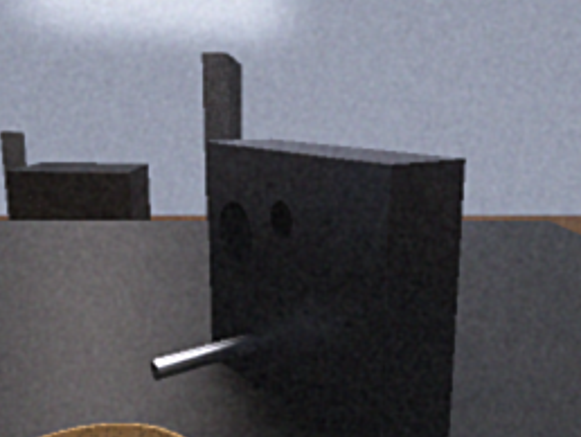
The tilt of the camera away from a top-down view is 79°.
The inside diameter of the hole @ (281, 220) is 2.2 centimeters.
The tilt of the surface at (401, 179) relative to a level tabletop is 90°.
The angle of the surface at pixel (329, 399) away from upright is 0°.
